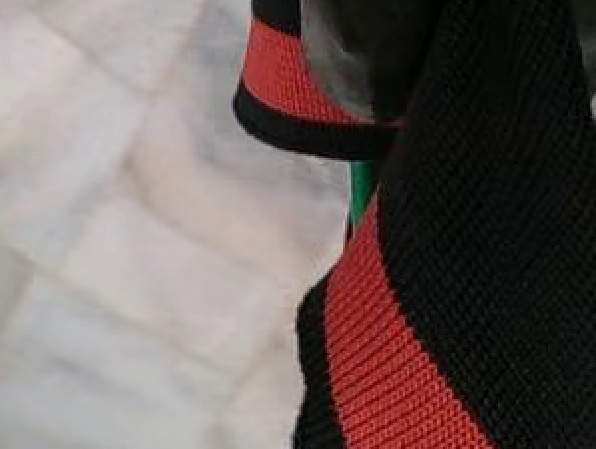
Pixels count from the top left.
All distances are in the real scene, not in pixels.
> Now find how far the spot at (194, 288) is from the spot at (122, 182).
Somewhere around 146 millimeters.
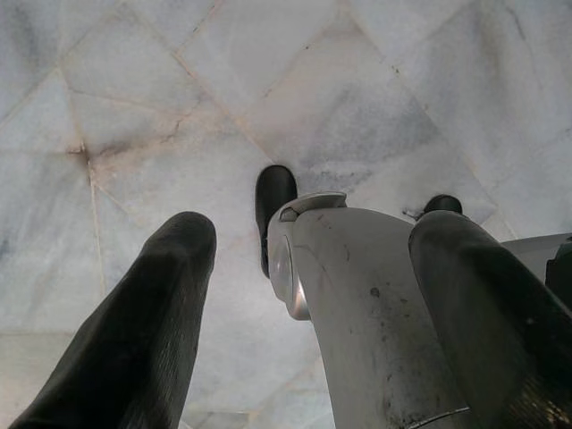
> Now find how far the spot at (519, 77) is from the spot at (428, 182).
Somewhere around 234 millimeters.
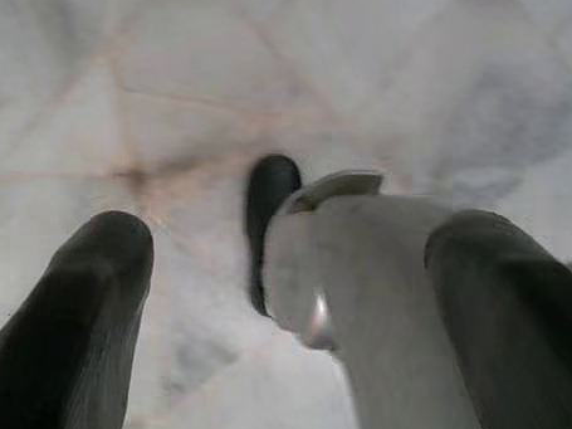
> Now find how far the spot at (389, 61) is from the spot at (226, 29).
Somewhere around 192 millimeters.
